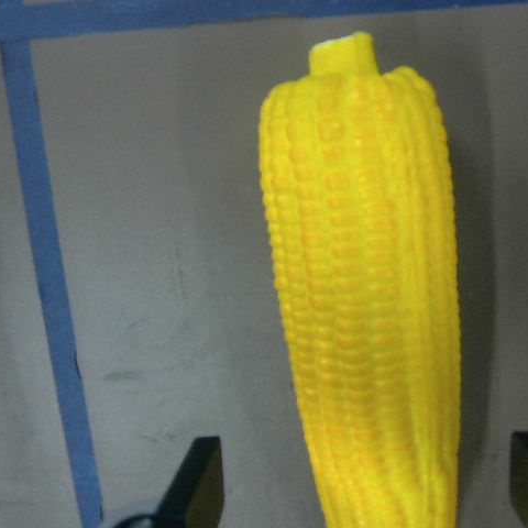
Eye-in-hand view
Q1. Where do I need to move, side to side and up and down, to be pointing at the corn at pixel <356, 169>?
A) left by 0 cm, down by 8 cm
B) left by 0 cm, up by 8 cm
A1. B

